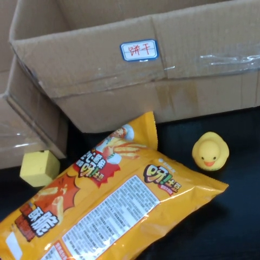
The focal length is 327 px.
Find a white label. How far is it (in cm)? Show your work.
Position in the image: (139, 51)
Edge pixels: (122, 53), (157, 48)
Span in pixels = sqrt((157 - 122)^2 + (53 - 48)^2) = 35 px
Physical span ≈ 3.7 cm
Depth = focal length * physical span / span in pixels = 327 * 3.7 / 35 = 34.6 cm
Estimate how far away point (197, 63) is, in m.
0.37
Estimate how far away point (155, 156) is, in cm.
38.9
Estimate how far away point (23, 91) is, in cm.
38.1
